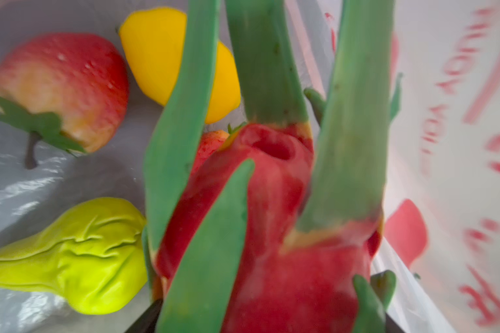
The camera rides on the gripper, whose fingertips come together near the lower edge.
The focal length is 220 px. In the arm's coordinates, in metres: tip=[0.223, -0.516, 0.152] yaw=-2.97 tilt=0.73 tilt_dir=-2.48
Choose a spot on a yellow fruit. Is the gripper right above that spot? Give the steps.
Yellow fruit: pixel (153, 29)
Where the gripper would land: (258, 315)
Offset right in the image ~ -0.013 m
Offset up in the image ~ 0.137 m
Image right, in the arm's axes = (cos(yaw), sin(yaw)) = (cos(-2.97), sin(-2.97)) = (-0.985, -0.171)
Image up, in the arm's axes = (-sin(yaw), cos(yaw)) = (0.171, -0.985)
Move = offset right * image right + offset up * image up = -0.013 * (-0.985, -0.171) + 0.137 * (0.171, -0.985) = (0.036, -0.133) m
Target = tip + move = (0.223, -0.516) + (0.036, -0.133) = (0.259, -0.649) m
Distance to move = sqrt(0.036**2 + (-0.133)**2) = 0.138 m
Lined up (within 0.02 m)? 0.138 >= 0.02, so no
